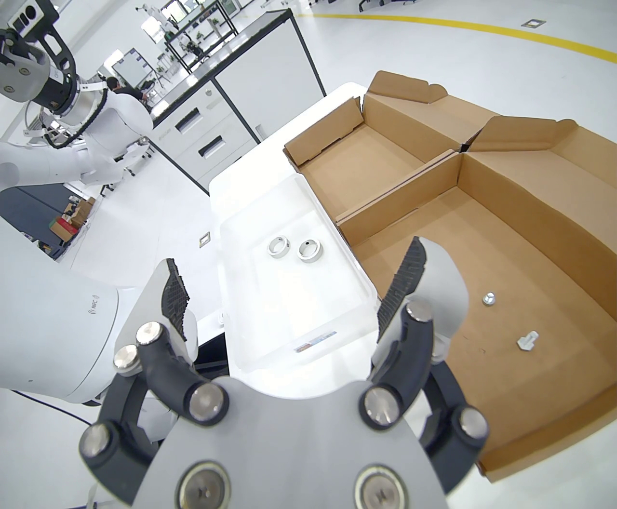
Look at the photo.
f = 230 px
Query: How much depth separates the spot at (261, 412) from the grey cabinet seen at (232, 120)? Round it. Reply in plain English.
Result: by 37 in
Query: What's the camera's distance to the spot at (501, 454)? Round it. Reply in plain English.
Result: Its depth is about 7 in.
Query: The spot at (460, 185) or the spot at (297, 142), farther from camera? Reply in plain English.
Result: The spot at (297, 142), I'd say.
Query: is the spot at (221, 491) behind the spot at (72, 248) depth-wise
Result: nope
Query: Find the distance between the grey cabinet seen at (232, 120) and the spot at (261, 412). Round it. Reply in plain English.
Result: I'd say 45 in.
Query: How far does the spot at (345, 215) lie from the point of view of this shot? Round it. Reply in plain English.
Result: 14 in.
